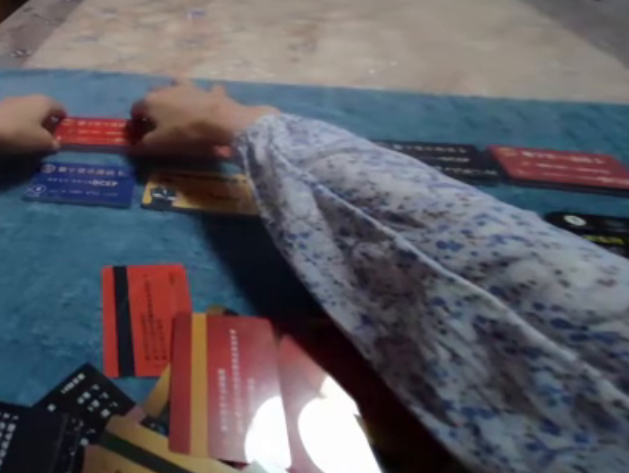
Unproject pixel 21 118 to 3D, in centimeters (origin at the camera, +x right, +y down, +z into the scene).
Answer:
(-20.1, -10.3, 31.5)

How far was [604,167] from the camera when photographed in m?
0.531

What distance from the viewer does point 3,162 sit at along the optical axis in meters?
0.359

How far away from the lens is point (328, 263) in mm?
298

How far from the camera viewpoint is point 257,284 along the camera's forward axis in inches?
14.02

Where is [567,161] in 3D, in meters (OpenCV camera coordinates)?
(0.196, -0.090, 0.526)

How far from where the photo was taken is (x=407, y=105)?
0.576 m

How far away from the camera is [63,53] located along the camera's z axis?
1.788 feet

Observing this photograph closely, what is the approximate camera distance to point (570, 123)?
60.0 centimetres

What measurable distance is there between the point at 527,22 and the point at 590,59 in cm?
15.4

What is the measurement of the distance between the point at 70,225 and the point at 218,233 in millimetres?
108

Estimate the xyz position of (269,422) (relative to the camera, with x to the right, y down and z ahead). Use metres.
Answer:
(-0.026, 0.115, 0.292)

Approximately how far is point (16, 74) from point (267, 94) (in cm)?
29.2

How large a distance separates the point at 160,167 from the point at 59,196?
0.091 meters

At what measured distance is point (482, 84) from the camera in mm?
650

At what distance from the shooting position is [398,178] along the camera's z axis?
28.0cm

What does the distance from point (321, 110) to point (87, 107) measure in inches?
9.45
